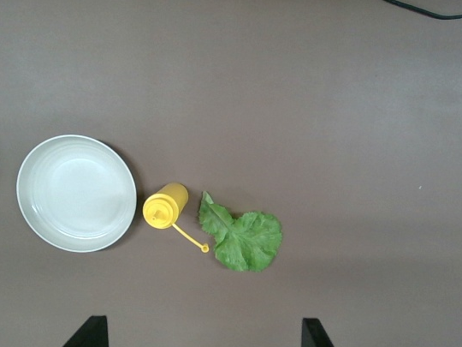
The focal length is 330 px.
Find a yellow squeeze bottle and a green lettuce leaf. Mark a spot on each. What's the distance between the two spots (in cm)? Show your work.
Yellow squeeze bottle: at (163, 207), depth ≈ 42.4 cm
Green lettuce leaf: at (249, 238), depth ≈ 57.3 cm
Gap across the image ≈ 13.0 cm
Depth gap = 57.3 - 42.4 = 14.9 cm
Distance = sqrt(gap across the image^2 + depth gap^2) = sqrt(13.0^2 + 14.9^2) = 19.8 cm
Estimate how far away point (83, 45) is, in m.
0.521
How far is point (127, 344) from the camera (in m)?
0.627
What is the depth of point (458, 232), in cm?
59.3
